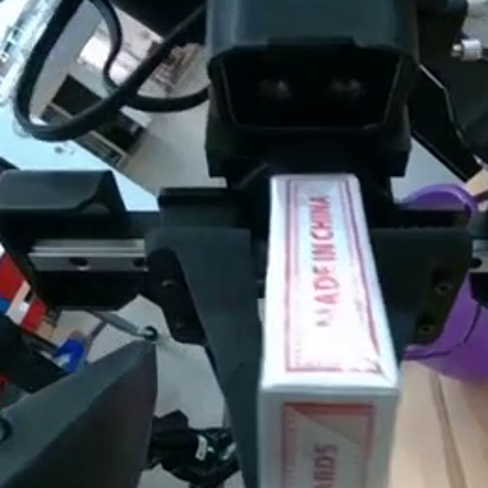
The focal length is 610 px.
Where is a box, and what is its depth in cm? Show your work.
Position in the image: (329, 380)
Endpoints: (261, 386), (398, 386)
Size in pixels = 398 - 261 = 137 px
Real size ~ 1.8 cm
Distance = focal length * real size / size in pixels = 610 * 1.8 / 137 = 8.0 cm
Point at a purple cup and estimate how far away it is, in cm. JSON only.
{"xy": [483, 333], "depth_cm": 50.5}
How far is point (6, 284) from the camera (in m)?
3.503
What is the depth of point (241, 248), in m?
0.164
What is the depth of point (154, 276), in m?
0.174
